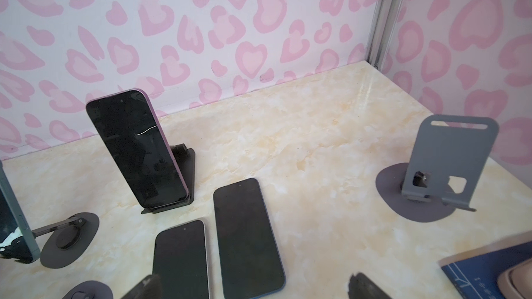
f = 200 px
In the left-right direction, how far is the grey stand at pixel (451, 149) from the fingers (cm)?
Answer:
Roughly 19.6 cm right for the grey stand at pixel (451, 149).
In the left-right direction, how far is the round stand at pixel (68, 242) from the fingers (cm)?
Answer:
Roughly 27.4 cm left for the round stand at pixel (68, 242).
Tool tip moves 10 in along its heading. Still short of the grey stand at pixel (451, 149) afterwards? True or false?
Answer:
False.
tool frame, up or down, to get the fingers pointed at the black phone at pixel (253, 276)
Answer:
For pointing at the black phone at pixel (253, 276), the required vertical shift in gripper coordinates is down.
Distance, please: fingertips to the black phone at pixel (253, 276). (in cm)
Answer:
Approximately 14.1 cm.
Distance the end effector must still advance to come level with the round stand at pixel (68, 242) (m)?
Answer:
0.160 m or so.
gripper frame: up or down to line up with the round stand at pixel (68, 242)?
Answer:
In the end effector's frame, pointing straight at the round stand at pixel (68, 242) requires the gripper to move down.
